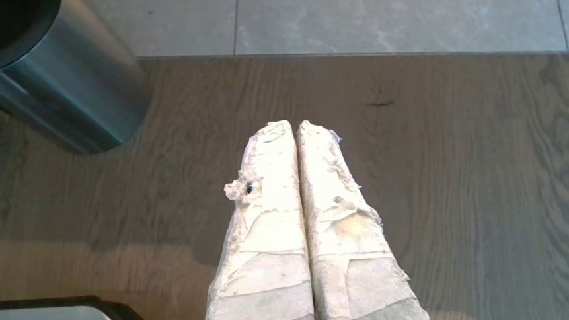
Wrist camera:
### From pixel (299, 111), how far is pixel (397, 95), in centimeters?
18.2

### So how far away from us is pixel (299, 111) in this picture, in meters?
0.796

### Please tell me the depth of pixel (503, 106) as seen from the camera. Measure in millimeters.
789

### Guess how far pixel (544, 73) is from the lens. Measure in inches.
31.7

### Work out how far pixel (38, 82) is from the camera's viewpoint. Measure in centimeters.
54.5

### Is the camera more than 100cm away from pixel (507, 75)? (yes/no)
no

